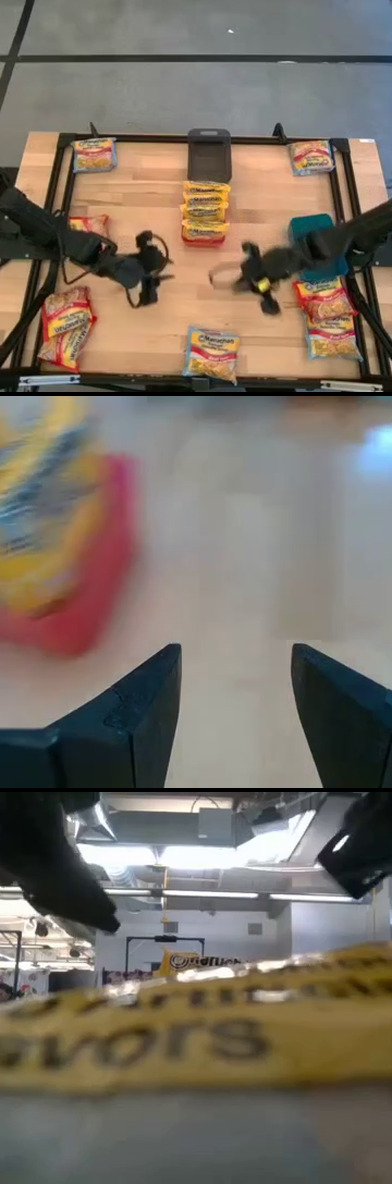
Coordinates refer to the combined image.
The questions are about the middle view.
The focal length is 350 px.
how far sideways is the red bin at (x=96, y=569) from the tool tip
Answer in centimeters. left: 7
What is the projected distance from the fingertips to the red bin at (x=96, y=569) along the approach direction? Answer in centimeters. 10
